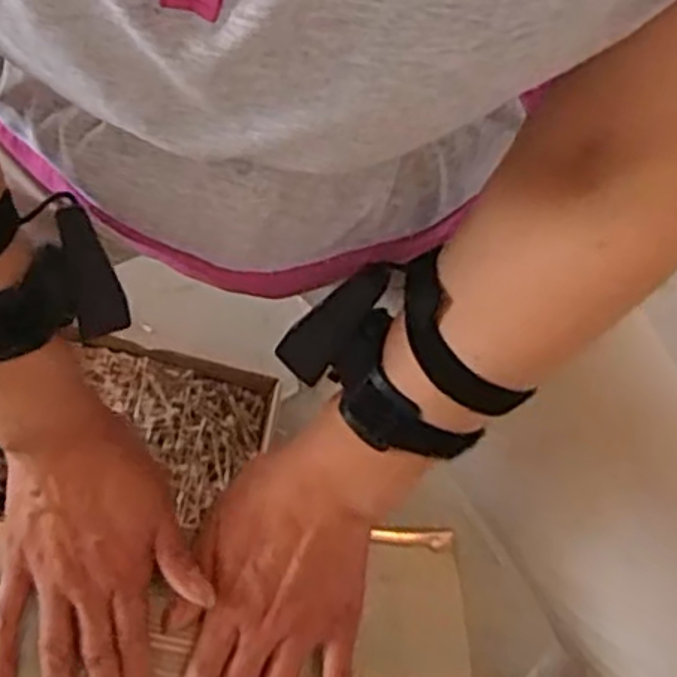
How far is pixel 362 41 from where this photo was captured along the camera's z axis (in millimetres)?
231

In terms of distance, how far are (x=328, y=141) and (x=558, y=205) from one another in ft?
0.334

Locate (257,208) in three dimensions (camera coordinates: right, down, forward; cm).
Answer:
(-3.7, -6.0, 37.9)

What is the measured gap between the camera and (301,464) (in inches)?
18.54

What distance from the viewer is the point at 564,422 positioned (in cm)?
54.8

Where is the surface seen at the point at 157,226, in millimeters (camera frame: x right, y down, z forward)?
(-92, -57, 416)

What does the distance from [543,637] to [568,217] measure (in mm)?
434

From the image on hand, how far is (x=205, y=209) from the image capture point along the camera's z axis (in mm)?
385

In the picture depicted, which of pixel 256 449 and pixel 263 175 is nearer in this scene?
pixel 263 175

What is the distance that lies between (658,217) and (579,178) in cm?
2.9

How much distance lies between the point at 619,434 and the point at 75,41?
0.406 m

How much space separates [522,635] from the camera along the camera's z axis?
688mm

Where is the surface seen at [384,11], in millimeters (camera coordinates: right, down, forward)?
(13, -89, 221)

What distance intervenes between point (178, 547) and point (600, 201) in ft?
0.943

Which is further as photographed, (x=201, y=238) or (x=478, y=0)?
(x=201, y=238)

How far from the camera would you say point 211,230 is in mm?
398

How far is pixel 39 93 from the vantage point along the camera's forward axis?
0.372 meters

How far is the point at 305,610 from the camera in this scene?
48.2 centimetres

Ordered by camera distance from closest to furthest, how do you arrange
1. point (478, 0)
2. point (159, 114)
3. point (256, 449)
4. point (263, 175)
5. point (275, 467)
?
point (478, 0) → point (159, 114) → point (263, 175) → point (275, 467) → point (256, 449)

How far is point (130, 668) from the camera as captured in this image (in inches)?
18.47

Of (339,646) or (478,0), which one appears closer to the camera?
(478,0)

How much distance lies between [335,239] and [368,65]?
18.0 cm

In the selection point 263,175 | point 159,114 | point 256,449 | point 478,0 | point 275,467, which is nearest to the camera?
point 478,0
